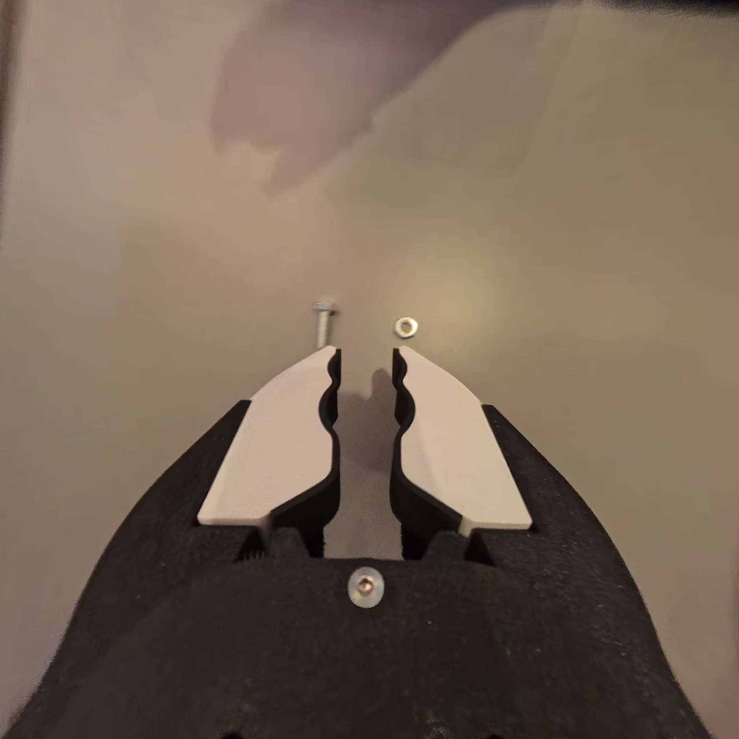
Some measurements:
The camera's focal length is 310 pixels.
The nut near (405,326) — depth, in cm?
It's 21.0 centimeters away.
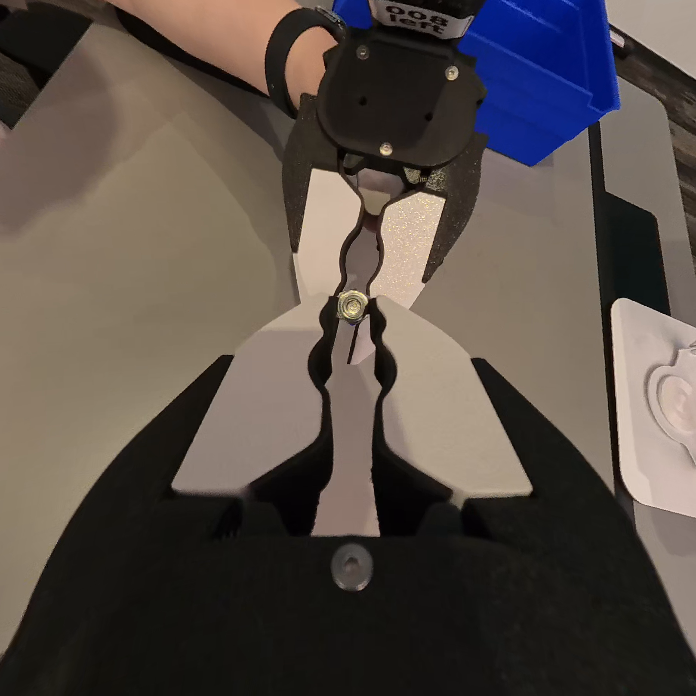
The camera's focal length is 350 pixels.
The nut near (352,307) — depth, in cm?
It's 14.4 centimeters away.
